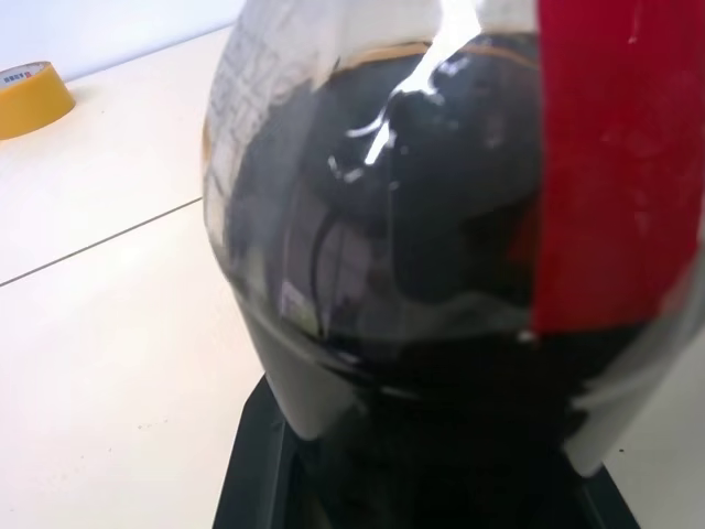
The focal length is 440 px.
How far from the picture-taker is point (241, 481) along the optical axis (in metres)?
0.063

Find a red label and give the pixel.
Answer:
[618, 165]

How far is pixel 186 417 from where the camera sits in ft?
0.466

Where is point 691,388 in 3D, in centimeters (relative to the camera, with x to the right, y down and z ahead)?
(9.6, 3.4, 12.1)

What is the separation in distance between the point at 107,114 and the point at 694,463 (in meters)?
0.449

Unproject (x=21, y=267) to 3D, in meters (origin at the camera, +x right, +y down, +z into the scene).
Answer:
(-0.173, -0.001, 0.228)

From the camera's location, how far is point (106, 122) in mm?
368

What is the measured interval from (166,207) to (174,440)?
0.482 ft

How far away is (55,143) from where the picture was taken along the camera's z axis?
35.6cm

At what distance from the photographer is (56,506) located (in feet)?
0.418

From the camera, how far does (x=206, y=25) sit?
0.514 meters

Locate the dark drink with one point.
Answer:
(420, 252)

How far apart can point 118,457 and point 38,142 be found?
0.343m

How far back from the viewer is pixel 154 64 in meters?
0.465

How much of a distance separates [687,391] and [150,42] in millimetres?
584

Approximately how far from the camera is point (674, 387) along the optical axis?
4.77 inches
